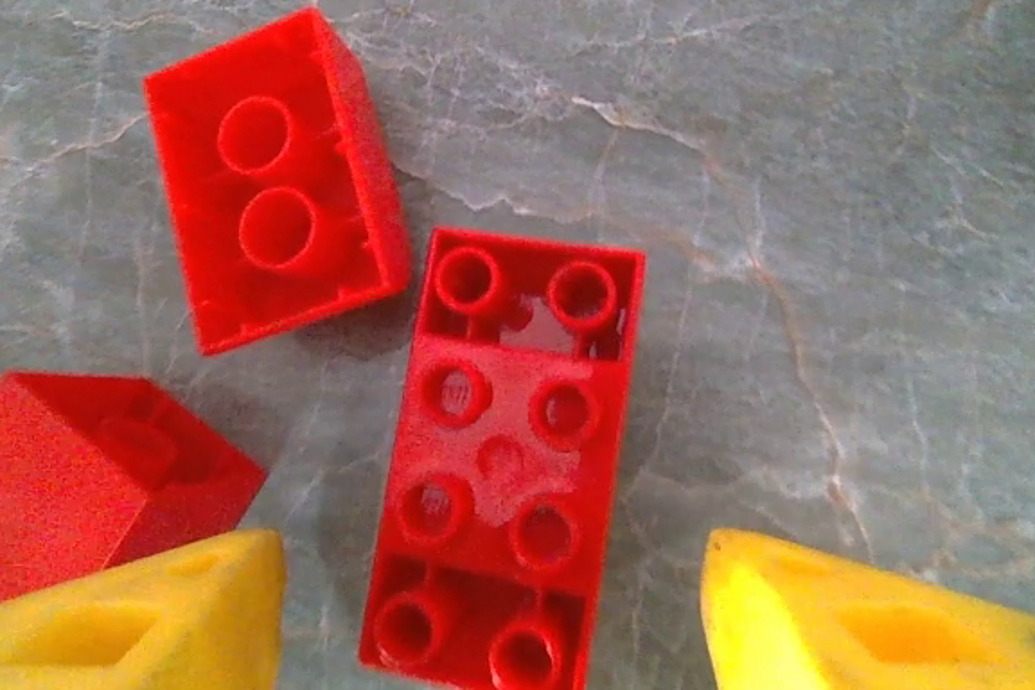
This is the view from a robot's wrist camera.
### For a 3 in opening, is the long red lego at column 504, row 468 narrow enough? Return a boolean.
True

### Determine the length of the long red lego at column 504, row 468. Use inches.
2.4 in end to end.

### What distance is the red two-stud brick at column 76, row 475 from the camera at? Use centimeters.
Its depth is about 9.6 cm.

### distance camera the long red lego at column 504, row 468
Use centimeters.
Looks like 9.6 cm.

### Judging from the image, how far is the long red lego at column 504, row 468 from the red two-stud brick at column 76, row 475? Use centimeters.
Best guess: 5.9 cm.

